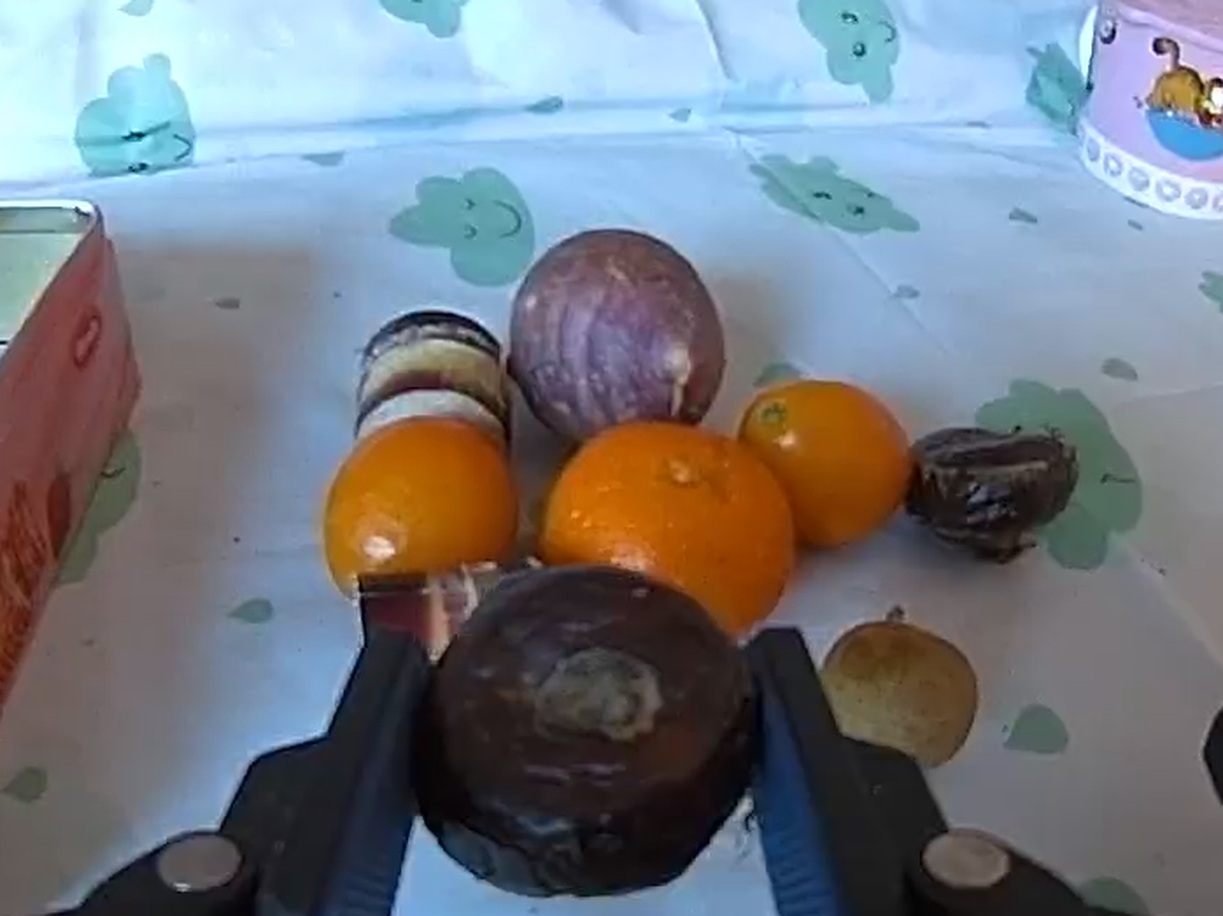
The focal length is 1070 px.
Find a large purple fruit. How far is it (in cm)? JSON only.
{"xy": [617, 331], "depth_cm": 21.4}
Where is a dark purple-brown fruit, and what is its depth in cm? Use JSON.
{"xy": [591, 752], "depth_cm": 9.9}
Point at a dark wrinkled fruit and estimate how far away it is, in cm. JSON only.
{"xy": [994, 489], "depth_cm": 20.2}
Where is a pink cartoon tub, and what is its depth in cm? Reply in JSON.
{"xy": [1183, 86], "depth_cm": 35.6}
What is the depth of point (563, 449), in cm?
24.1
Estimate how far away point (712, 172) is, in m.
0.367
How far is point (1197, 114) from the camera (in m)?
0.358
